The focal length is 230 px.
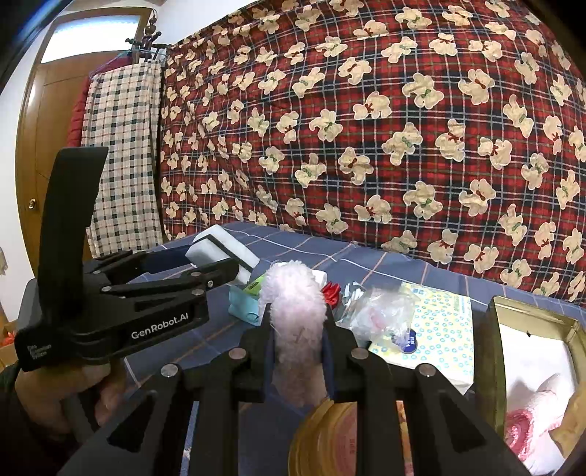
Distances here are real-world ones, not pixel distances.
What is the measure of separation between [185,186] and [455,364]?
942 mm

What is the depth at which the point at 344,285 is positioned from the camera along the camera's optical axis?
1.105ft

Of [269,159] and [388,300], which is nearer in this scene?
[388,300]

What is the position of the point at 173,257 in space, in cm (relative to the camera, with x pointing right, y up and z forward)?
(-11.5, -0.5, 19.0)

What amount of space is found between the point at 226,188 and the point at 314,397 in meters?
0.693

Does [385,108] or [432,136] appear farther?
[385,108]

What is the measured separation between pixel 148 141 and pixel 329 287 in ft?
3.215

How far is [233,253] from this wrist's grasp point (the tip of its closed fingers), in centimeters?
8.3

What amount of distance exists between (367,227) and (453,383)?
0.372 m

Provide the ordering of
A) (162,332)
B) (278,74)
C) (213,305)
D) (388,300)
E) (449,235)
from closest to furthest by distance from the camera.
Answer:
(162,332)
(388,300)
(213,305)
(449,235)
(278,74)

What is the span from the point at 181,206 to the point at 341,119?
0.732m

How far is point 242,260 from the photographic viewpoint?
189 mm

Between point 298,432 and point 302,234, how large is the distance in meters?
0.469

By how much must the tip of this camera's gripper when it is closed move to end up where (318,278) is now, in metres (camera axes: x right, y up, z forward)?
(0.030, 0.001, 0.174)

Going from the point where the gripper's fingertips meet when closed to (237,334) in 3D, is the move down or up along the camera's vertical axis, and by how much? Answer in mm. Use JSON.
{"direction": "down", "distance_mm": 56}

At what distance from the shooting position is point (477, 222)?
12.41 inches

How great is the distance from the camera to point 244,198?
652 millimetres

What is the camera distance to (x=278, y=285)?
0.380 feet

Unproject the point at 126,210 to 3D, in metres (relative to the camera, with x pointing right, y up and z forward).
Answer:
(-0.754, 0.184, 0.780)

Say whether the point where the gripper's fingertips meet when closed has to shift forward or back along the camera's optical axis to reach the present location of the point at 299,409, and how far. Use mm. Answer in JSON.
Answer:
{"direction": "forward", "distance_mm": 25}

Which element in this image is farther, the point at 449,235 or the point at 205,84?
the point at 205,84

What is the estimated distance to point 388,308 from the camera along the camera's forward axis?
17.3cm

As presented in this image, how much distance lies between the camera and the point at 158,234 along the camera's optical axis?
0.893m

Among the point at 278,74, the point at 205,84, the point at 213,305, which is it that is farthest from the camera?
the point at 205,84

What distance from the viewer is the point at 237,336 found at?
0.234m

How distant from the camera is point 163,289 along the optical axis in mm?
113

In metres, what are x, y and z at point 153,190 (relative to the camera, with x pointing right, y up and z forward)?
(-0.626, 0.273, 0.822)
